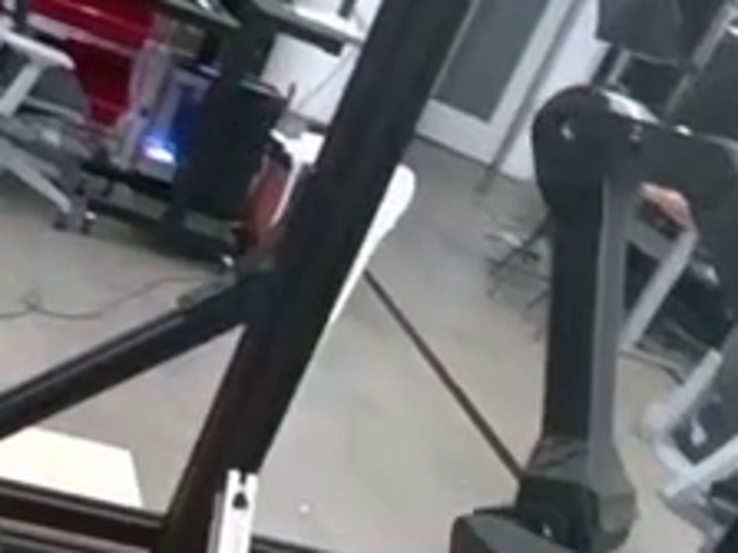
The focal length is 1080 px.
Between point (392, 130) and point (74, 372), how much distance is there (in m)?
0.22

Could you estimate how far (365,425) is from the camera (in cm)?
343.9

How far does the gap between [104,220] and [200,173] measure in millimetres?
419

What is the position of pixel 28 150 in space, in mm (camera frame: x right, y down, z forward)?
(-1191, -446, 3648)

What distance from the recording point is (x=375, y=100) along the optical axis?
1.962 ft

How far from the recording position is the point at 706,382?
282.6cm

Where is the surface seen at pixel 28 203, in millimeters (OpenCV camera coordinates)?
(-1274, -280, 3890)

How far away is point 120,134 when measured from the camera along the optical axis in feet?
12.84

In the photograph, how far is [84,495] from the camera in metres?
0.74

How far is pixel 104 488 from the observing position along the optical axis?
0.76m

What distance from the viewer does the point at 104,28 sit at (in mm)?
3876

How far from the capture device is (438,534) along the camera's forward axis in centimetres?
295.6

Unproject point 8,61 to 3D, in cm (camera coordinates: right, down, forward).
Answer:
(-124.4, -74.9, 360.9)

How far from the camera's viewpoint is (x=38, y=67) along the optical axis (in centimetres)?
356.2
